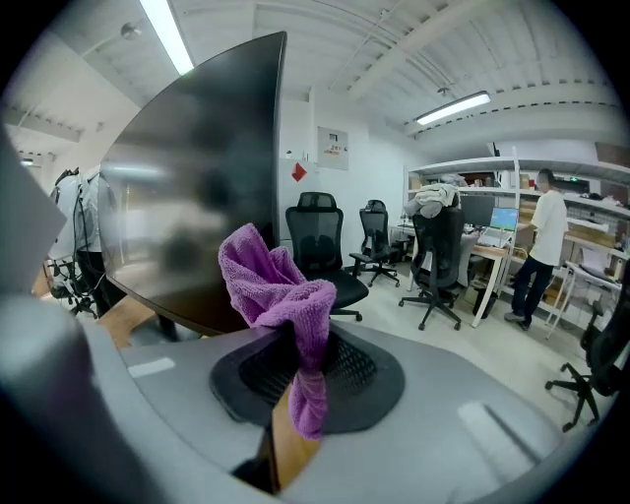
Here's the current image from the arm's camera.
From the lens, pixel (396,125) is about two hundred eighteen centimetres away.
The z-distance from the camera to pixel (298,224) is one hundred fifteen centimetres.
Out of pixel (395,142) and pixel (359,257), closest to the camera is pixel (359,257).
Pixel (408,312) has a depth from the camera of one hundred thirty-one centimetres.
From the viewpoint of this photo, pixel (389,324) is one hundred nineteen centimetres away.
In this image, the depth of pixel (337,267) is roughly one hundred twenty-nine centimetres.
